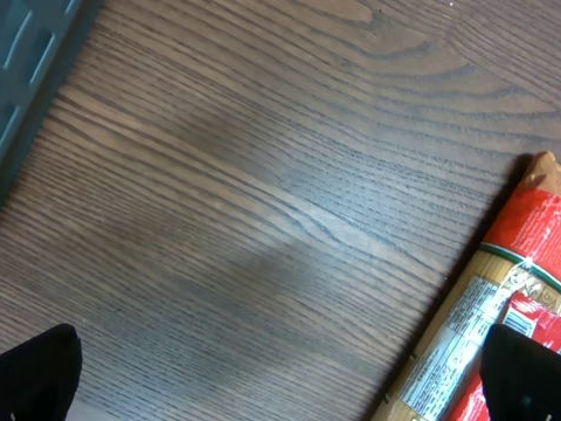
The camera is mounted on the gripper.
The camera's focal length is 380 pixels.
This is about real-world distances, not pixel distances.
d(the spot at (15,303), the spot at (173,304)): 89 mm.
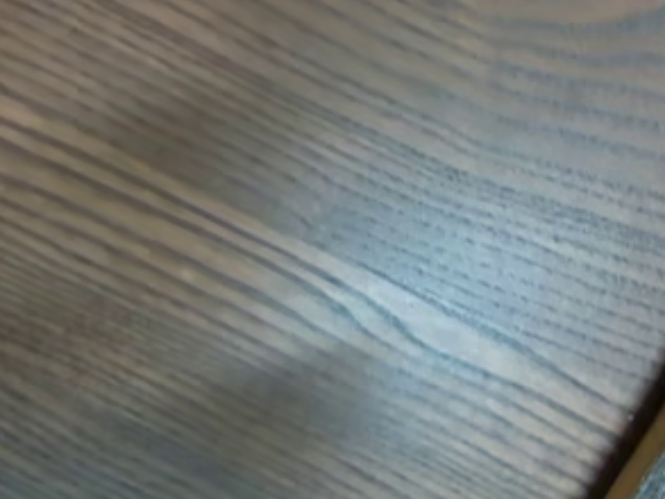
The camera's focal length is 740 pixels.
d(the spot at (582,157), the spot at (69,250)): 160 mm.
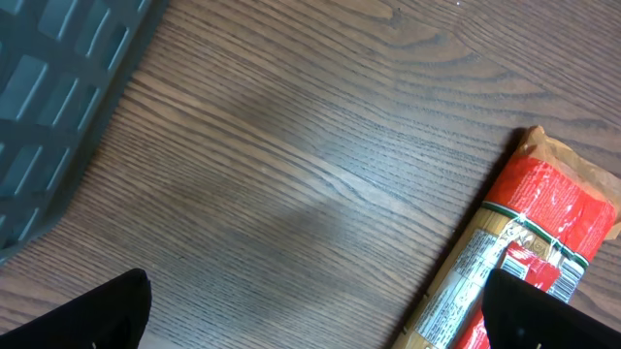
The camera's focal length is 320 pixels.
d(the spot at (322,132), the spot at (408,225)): 92 mm.
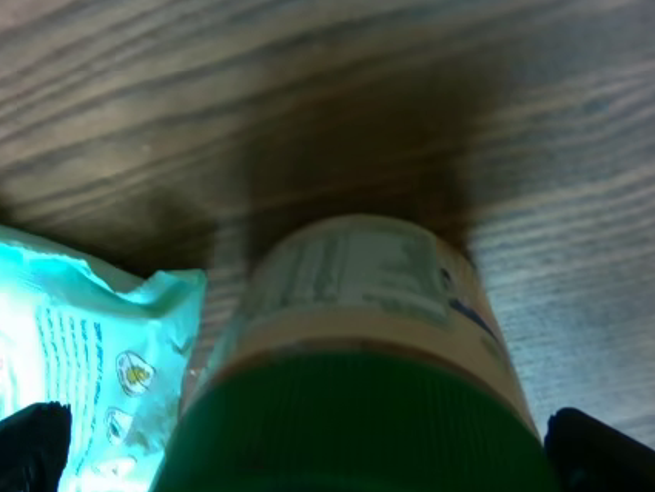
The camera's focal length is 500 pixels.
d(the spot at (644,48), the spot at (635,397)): 95 mm.
